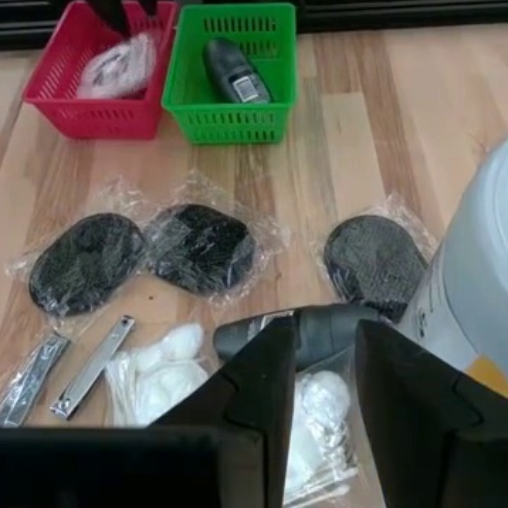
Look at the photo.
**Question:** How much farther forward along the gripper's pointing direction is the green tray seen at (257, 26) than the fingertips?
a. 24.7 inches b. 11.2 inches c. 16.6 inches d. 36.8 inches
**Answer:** c.

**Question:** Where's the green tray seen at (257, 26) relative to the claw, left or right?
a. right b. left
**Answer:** b.

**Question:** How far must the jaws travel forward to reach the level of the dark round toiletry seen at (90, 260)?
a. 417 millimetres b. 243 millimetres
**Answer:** b.

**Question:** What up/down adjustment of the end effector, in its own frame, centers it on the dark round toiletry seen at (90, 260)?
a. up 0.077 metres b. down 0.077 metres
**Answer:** b.

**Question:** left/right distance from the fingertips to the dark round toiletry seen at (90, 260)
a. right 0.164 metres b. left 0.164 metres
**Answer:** b.

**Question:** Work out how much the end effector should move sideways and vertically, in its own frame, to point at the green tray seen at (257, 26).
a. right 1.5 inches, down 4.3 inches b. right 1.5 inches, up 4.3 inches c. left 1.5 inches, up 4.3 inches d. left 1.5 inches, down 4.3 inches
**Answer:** c.

